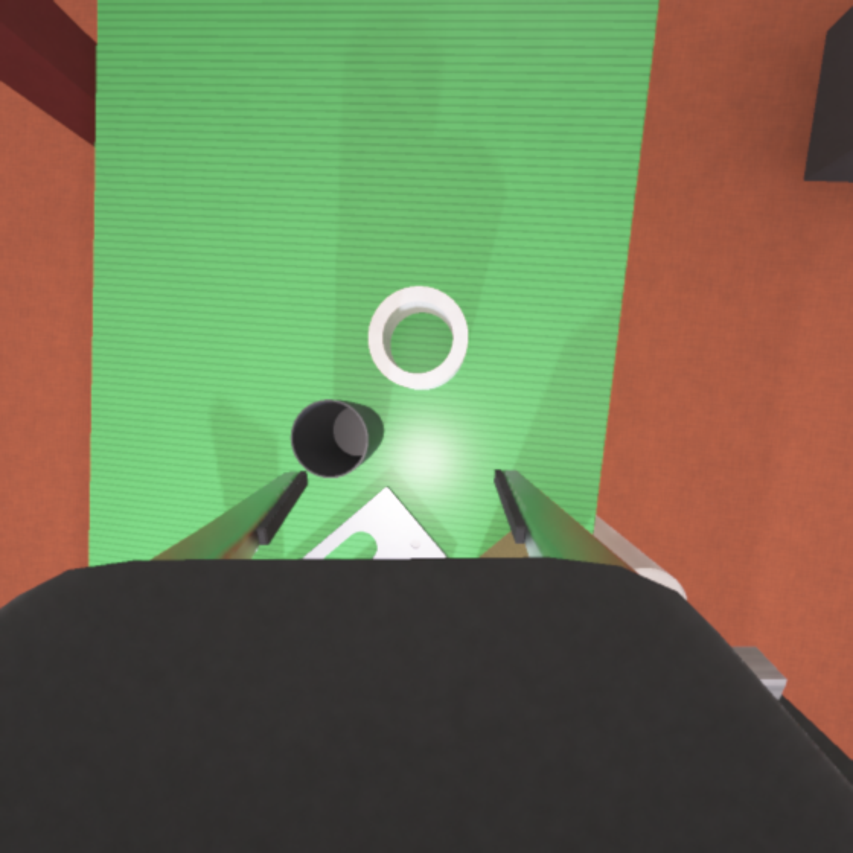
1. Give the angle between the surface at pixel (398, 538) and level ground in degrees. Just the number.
0
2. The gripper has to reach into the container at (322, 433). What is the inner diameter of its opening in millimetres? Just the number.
71
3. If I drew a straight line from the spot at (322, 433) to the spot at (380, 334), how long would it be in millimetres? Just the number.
130
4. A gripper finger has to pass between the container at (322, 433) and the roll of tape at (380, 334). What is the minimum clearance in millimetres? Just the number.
40
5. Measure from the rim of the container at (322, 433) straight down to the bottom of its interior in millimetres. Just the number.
99
